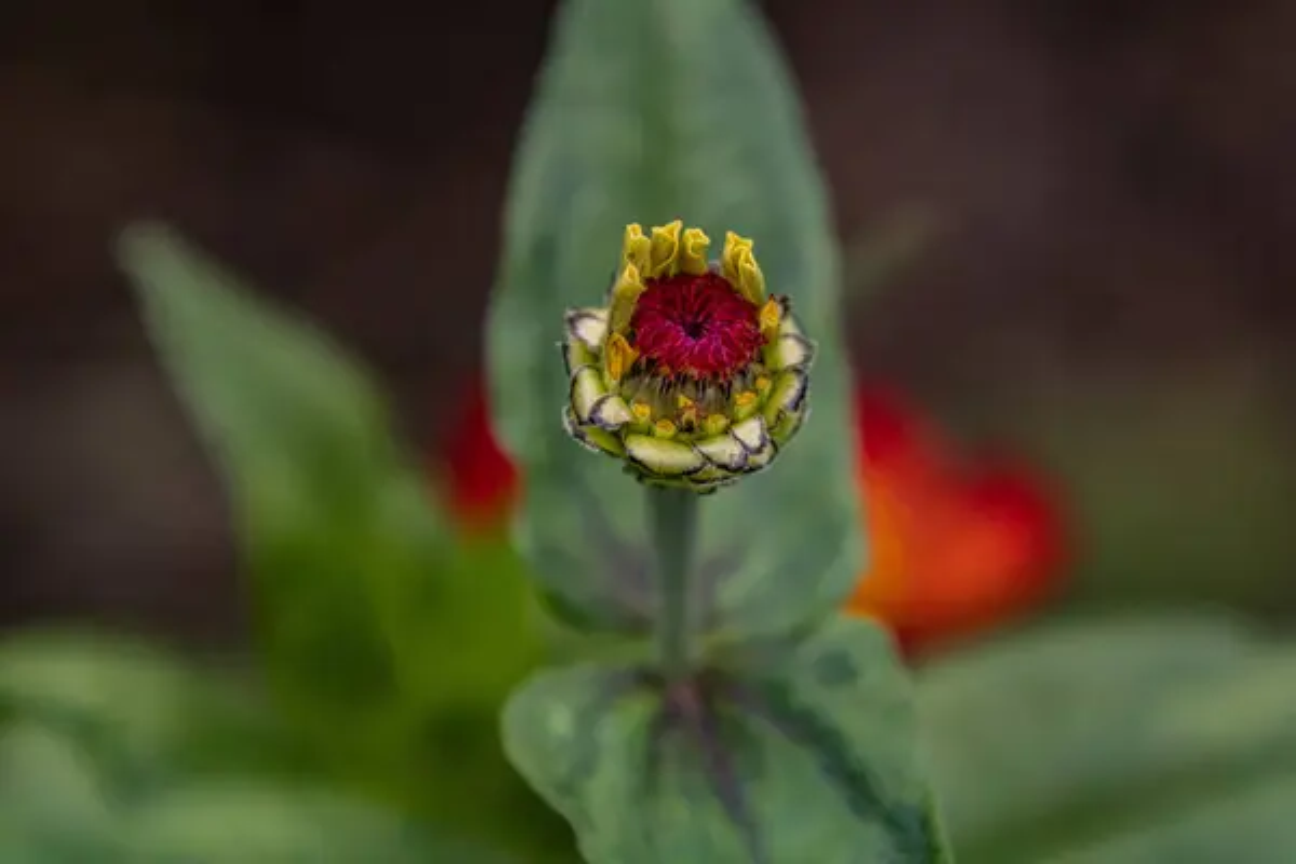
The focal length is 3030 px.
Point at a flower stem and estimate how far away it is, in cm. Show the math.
Location: (675, 575)
Opposite edges: (672, 489), (677, 679)
Span in pixels = √((677 - 672)² + (679 - 489)²) = 190 px
Actual span ≈ 1.1 cm
Depth = focal length · actual span / span in pixels = 3030 · 1.1 / 190 = 17.5 cm
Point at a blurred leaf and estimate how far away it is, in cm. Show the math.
Location: (342, 541)
Opposite edges: (156, 225), (510, 834)
Span in pixels = √((510 - 156)² + (834 - 225)²) = 704 px
Actual span ≈ 5.1 cm
Depth = focal length · actual span / span in pixels = 3030 · 5.1 / 704 = 22.0 cm
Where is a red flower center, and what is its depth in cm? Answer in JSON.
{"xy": [696, 327], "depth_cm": 16.3}
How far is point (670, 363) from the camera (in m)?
0.16
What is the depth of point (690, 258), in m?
0.17
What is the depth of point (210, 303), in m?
0.22
